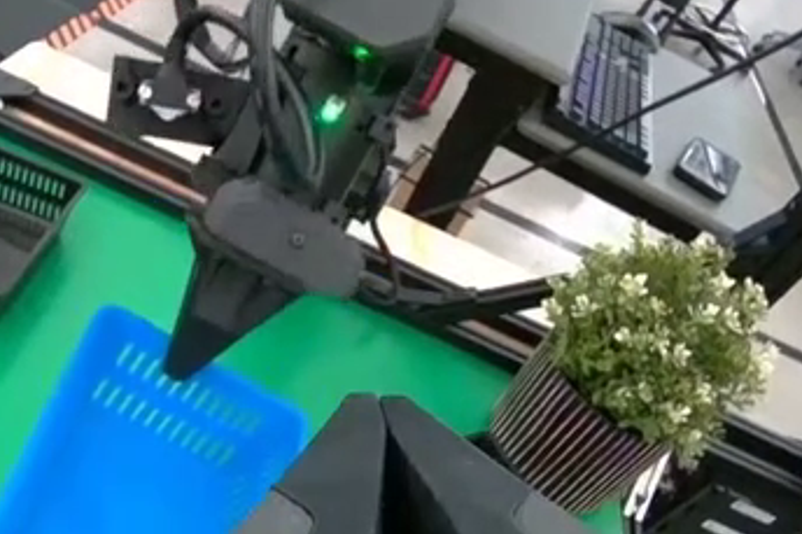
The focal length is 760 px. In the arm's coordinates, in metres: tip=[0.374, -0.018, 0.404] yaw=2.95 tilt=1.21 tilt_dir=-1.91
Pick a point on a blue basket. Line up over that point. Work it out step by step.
Blue basket: at (155, 460)
Going straight down, the gripper lands: below the image
Offset right in the image ≈ -0.004 m
Offset up in the image ≈ 0.144 m
Image right, in the arm's axes = (cos(yaw), sin(yaw)) = (cos(2.95), sin(2.95)) = (-0.982, 0.190)
Image up, in the arm's axes = (-sin(yaw), cos(yaw)) = (-0.190, -0.982)
Move = offset right × image right + offset up × image up = -0.004 × (-0.982, 0.190) + 0.144 × (-0.190, -0.982) = (-0.023, -0.142) m
Goal = tip + move = (0.374, -0.018) + (-0.023, -0.142) = (0.351, -0.160) m
Length of the move = √((-0.023)² + (-0.142)²) = 0.144 m
Already lined up (within 0.02 m)? 0.144 ≥ 0.02, so no
